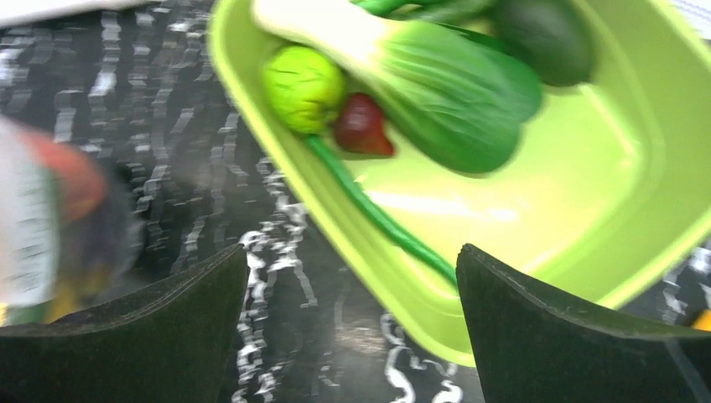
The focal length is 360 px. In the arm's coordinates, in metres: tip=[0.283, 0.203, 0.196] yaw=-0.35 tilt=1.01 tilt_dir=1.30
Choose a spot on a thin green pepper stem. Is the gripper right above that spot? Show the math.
Thin green pepper stem: at (401, 237)
Going straight down, the gripper lands at: (372, 253)
Error right in the picture ≈ 0.023 m
Error up in the picture ≈ 0.014 m
Picture right, in the arm's axes = (cos(yaw), sin(yaw)) = (cos(-0.35), sin(-0.35)) = (0.939, -0.343)
Picture up, in the arm's axes = (-sin(yaw), cos(yaw)) = (0.343, 0.939)
Move = error right × picture right + error up × picture up = 0.023 × (0.939, -0.343) + 0.014 × (0.343, 0.939) = (0.026, 0.005) m
Goal = tip + move = (0.283, 0.203) + (0.026, 0.005) = (0.309, 0.208) m
Length of the move = √(0.026² + 0.005²) = 0.026 m
Lined up (within 0.02 m)? 0.026 ≥ 0.02, so no
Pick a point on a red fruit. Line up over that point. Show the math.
Red fruit: at (359, 128)
Going straight down, the gripper lands at: (372, 253)
Error right in the picture ≈ -0.009 m
Error up in the picture ≈ 0.101 m
Picture right, in the arm's axes = (cos(yaw), sin(yaw)) = (cos(-0.35), sin(-0.35)) = (0.939, -0.343)
Picture up, in the arm's axes = (-sin(yaw), cos(yaw)) = (0.343, 0.939)
Move = error right × picture right + error up × picture up = -0.009 × (0.939, -0.343) + 0.101 × (0.343, 0.939) = (0.026, 0.098) m
Goal = tip + move = (0.283, 0.203) + (0.026, 0.098) = (0.309, 0.301) m
Length of the move = √(0.026² + 0.098²) = 0.101 m
Lined up to begin with (within 0.02 m)? 0.101 ≥ 0.02, so no
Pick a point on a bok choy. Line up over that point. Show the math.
Bok choy: at (430, 75)
Going straight down, the gripper lands at: (372, 253)
Error right in the picture ≈ 0.047 m
Error up in the picture ≈ 0.131 m
Picture right, in the arm's axes = (cos(yaw), sin(yaw)) = (cos(-0.35), sin(-0.35)) = (0.939, -0.343)
Picture up, in the arm's axes = (-sin(yaw), cos(yaw)) = (0.343, 0.939)
Move = error right × picture right + error up × picture up = 0.047 × (0.939, -0.343) + 0.131 × (0.343, 0.939) = (0.089, 0.107) m
Goal = tip + move = (0.283, 0.203) + (0.089, 0.107) = (0.372, 0.310) m
Length of the move = √(0.089² + 0.107²) = 0.139 m
Lined up to begin with (within 0.02 m)? 0.139 ≥ 0.02, so no
